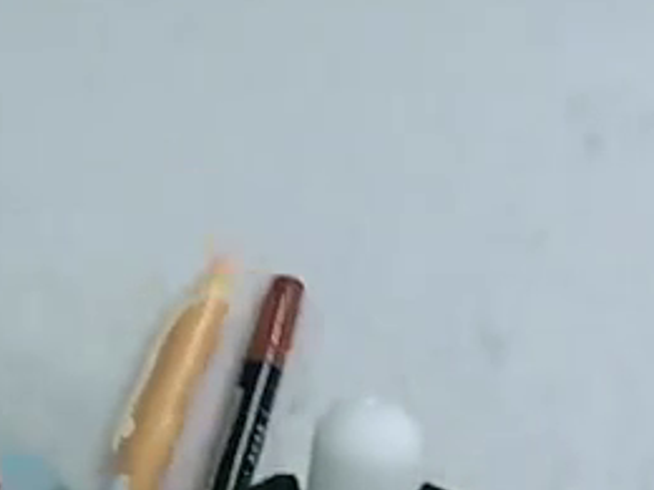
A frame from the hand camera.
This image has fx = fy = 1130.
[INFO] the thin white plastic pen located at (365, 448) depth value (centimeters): 12.7
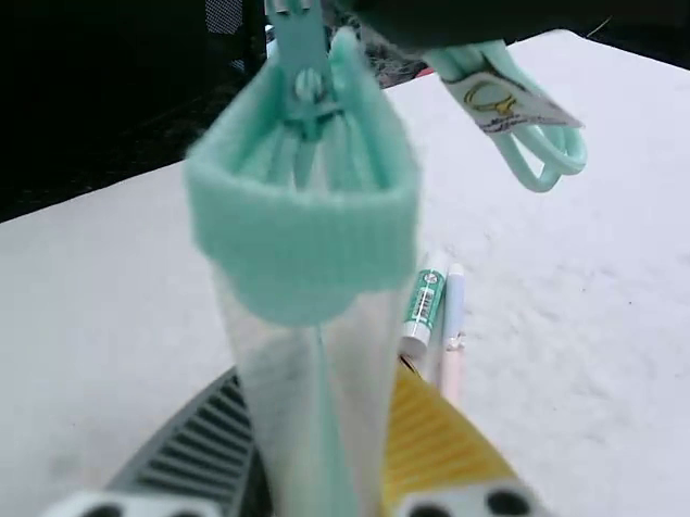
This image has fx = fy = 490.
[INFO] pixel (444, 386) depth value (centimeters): 29.4
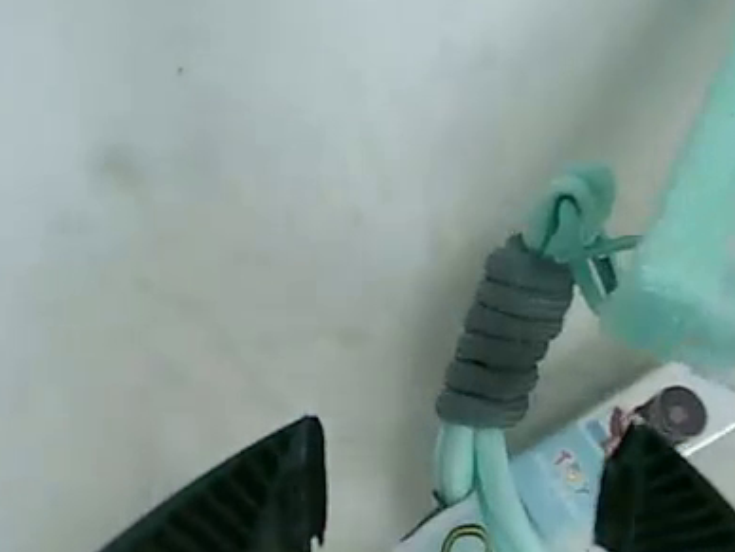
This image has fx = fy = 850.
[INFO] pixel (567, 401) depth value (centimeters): 18.2
